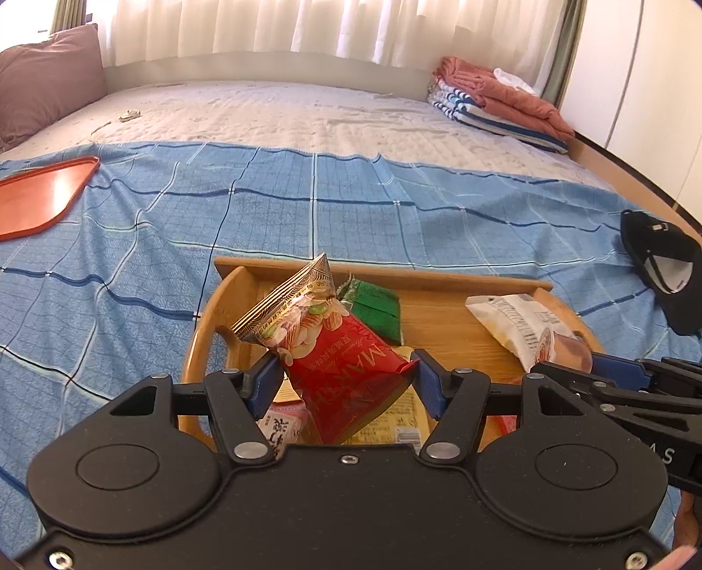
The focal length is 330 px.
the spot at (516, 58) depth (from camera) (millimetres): 1193
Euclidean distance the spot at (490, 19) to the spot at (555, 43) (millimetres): 381
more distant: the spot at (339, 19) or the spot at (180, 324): spot at (339, 19)
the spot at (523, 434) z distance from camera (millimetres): 60
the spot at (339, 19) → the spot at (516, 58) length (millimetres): 877
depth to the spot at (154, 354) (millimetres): 212
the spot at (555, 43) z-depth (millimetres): 1078
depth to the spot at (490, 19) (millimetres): 1059
